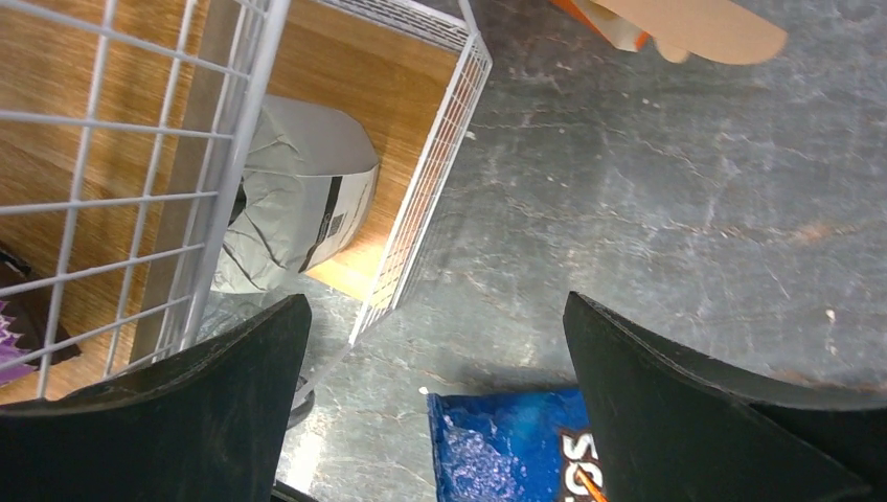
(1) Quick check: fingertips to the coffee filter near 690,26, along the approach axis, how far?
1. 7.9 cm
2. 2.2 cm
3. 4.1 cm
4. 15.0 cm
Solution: 4. 15.0 cm
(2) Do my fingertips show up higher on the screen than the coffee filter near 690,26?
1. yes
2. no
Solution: 2. no
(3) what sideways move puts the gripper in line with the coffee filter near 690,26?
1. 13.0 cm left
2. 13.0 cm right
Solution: 2. 13.0 cm right
